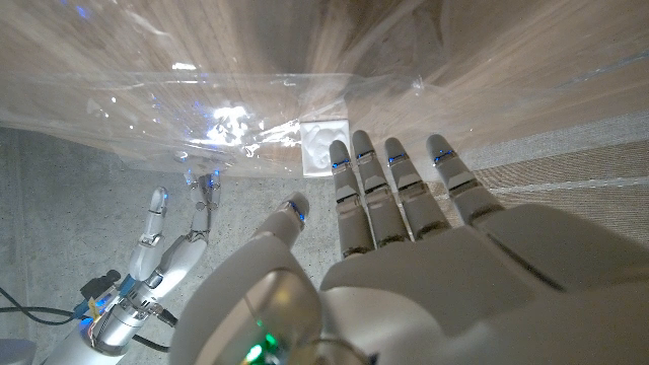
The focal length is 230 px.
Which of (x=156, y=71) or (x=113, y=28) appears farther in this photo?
(x=156, y=71)

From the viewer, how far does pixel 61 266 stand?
2.829ft

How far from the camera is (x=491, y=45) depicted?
13.1 centimetres

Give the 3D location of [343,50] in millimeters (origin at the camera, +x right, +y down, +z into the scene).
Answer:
(13, -69, 122)

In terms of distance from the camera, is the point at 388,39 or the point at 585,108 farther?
the point at 585,108

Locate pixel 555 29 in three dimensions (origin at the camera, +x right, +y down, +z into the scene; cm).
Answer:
(13.0, -8.0, 12.5)

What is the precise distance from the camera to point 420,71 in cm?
15.2

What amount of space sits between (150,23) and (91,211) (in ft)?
3.765

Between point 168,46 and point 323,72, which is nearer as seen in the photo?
point 168,46

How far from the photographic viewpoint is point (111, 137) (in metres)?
0.224

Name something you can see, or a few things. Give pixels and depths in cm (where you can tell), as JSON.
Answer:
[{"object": "package", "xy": [325, 149]}, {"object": "crinkled cellophane", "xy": [224, 121], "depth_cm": 21.1}]

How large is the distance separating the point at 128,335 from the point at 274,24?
16.51 inches

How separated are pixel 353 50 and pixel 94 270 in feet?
4.033

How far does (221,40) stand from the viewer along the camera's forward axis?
106 millimetres

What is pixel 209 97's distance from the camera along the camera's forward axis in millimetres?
163

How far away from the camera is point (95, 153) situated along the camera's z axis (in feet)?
2.934

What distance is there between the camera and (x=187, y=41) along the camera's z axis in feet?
0.344

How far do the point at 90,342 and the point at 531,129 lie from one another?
0.740 meters
